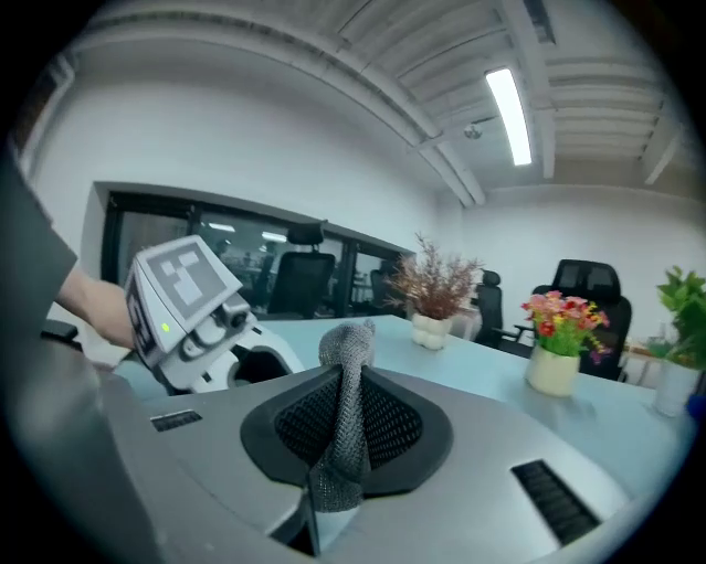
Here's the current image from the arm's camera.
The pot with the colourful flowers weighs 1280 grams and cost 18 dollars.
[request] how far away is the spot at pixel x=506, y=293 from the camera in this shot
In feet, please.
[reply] Approximately 7.1 feet.
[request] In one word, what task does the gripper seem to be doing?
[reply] Grasping
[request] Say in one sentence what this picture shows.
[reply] A gripper holds a piece of grey knitted fabric above a pale table with potted plants, while a second device with a square black-and-white marker is seen on the left.
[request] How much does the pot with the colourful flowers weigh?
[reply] 1280 grams
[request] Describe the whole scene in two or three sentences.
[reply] A wide-angle view from a gripper shows grey knitted fabric pinched between its dark, textured fingers, with a hand and another marked device to the left. Potted plants, including one with colourful flowers, stand on a pale table. Behind it are black office chairs, white walls, dark-framed windows and a lit ceiling light.
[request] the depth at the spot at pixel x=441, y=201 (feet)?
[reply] The spot at pixel x=441, y=201 sits about 10.0 feet away.
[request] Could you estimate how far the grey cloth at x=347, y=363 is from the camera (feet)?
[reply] 0.3 feet.
